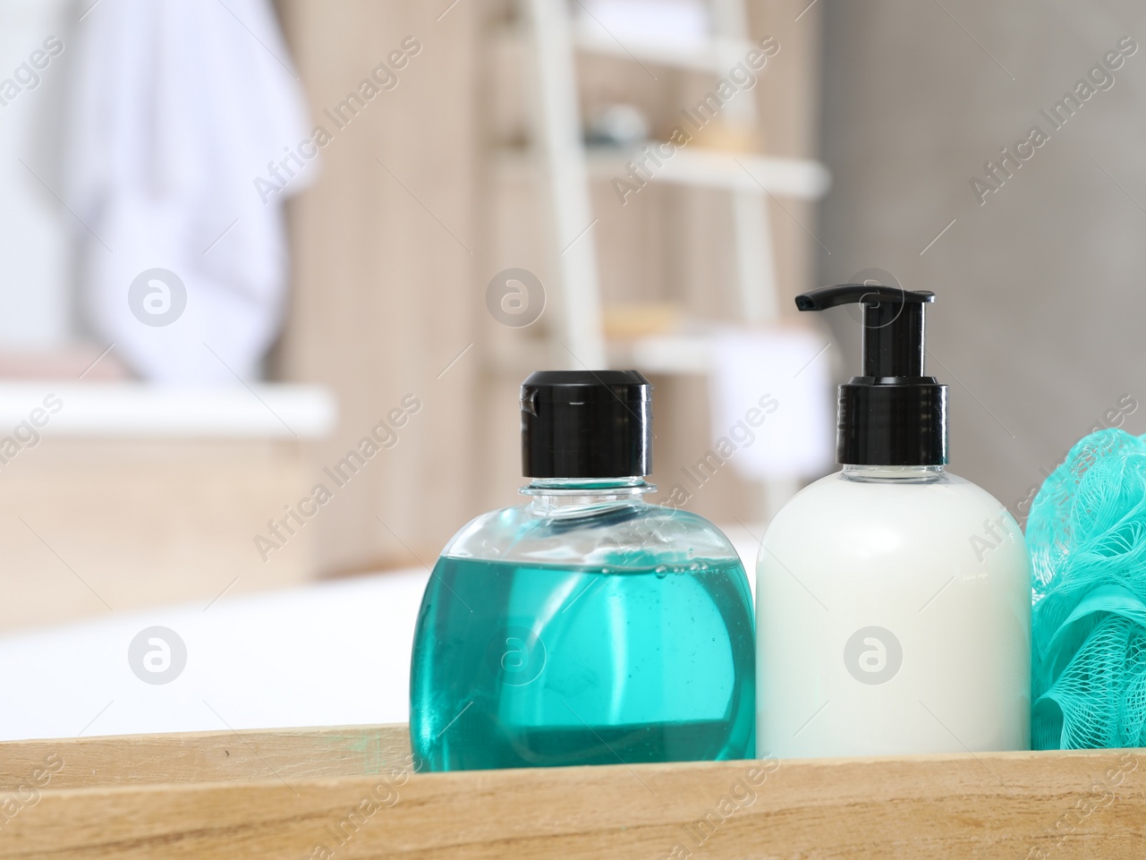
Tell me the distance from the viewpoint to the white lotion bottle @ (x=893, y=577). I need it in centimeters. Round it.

58 cm

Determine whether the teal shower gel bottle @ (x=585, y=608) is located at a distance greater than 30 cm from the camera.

yes

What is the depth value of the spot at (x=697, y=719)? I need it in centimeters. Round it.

59 cm

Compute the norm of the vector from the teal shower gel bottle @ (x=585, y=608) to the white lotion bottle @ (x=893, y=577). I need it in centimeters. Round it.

9 cm

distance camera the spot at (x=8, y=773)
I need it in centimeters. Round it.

61 cm

